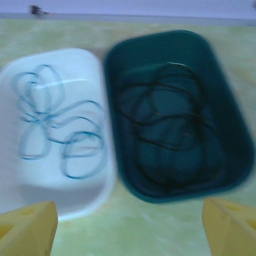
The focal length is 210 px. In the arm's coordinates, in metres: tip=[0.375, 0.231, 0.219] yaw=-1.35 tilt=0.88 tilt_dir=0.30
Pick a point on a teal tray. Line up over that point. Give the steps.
Teal tray: pixel (127, 179)
Where the gripper would land: (145, 221)
Gap right in the image: about -0.016 m
Gap up in the image: about 0.045 m
Image right, in the arm's axes = (cos(yaw), sin(yaw)) = (cos(-1.35), sin(-1.35)) = (0.219, -0.976)
Image up, in the arm's axes = (-sin(yaw), cos(yaw)) = (0.976, 0.219)
Move = gap right * image right + gap up * image up = -0.016 * (0.219, -0.976) + 0.045 * (0.976, 0.219) = (0.040, 0.025) m
Target = tip + move = (0.375, 0.231) + (0.040, 0.025) = (0.415, 0.256) m
Length of the move = sqrt(0.040^2 + 0.025^2) = 0.047 m
Lined up before the move (within 0.02 m)? 0.047 >= 0.02, so no
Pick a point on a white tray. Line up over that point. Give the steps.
White tray: pixel (4, 186)
Where the gripper would land: (145, 221)
Gap right in the image: about -0.183 m
Gap up in the image: about 0.044 m
Image right, in the arm's axes = (cos(yaw), sin(yaw)) = (cos(-1.35), sin(-1.35)) = (0.219, -0.976)
Image up, in the arm's axes = (-sin(yaw), cos(yaw)) = (0.976, 0.219)
Move = gap right * image right + gap up * image up = -0.183 * (0.219, -0.976) + 0.044 * (0.976, 0.219) = (0.003, 0.188) m
Target = tip + move = (0.375, 0.231) + (0.003, 0.188) = (0.378, 0.419) m
Length of the move = sqrt(0.003^2 + 0.188^2) = 0.188 m
Lined up before the move (within 0.02 m)? 0.188 >= 0.02, so no
